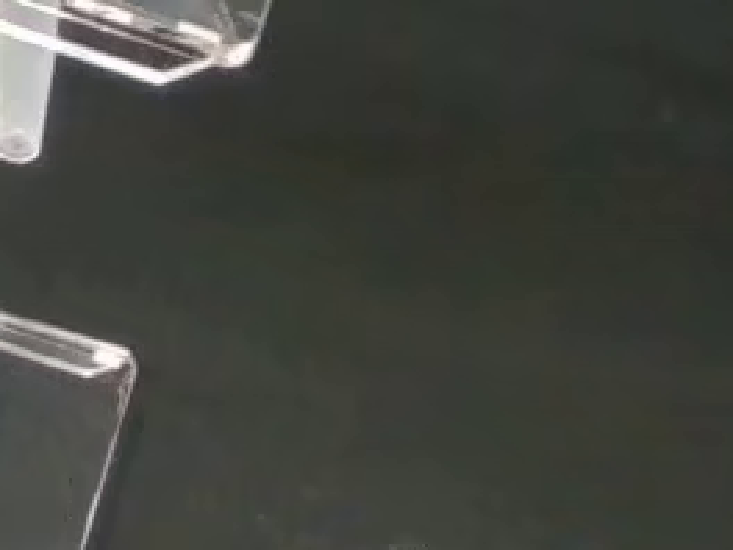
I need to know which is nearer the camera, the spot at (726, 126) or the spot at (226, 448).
The spot at (226, 448).
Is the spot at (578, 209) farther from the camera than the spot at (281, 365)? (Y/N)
Y.
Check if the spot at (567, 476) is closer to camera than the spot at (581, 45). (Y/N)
Y.
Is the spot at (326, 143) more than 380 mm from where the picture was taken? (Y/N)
Y.
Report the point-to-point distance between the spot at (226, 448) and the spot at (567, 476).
Approx. 95 mm.
